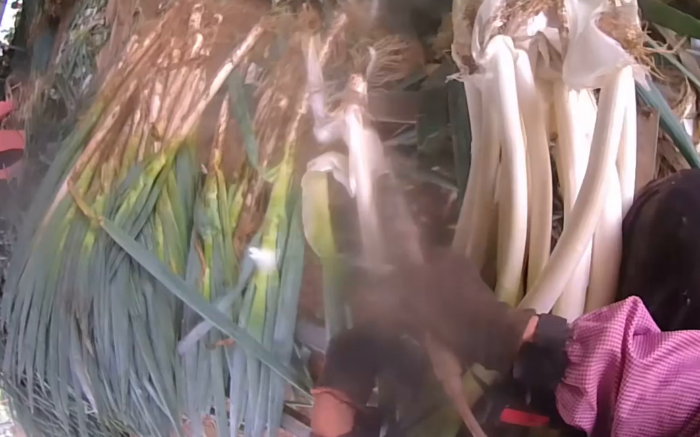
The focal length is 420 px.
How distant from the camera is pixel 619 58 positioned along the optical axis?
0.810ft

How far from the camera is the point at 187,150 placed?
728 mm

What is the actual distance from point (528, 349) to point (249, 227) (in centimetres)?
48.9

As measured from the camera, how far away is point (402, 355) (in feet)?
1.457

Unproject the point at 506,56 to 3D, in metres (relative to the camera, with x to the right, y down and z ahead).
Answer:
(0.136, -0.145, 0.330)

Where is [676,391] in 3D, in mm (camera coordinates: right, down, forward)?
(214, 121, 196)

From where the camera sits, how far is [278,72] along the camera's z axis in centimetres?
61.3

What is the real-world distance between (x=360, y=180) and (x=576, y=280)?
274 millimetres

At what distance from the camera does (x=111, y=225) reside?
0.657 metres

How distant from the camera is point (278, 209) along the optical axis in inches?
23.06

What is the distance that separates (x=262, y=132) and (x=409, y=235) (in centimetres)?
34.9

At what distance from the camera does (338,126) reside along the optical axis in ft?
1.721

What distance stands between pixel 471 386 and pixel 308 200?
0.331 m

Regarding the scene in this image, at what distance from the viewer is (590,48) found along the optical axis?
0.262 meters

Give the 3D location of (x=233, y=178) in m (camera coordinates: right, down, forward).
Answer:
(-0.192, -0.063, 0.659)

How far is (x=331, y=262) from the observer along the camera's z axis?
21.78 inches

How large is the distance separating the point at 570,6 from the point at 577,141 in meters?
0.135
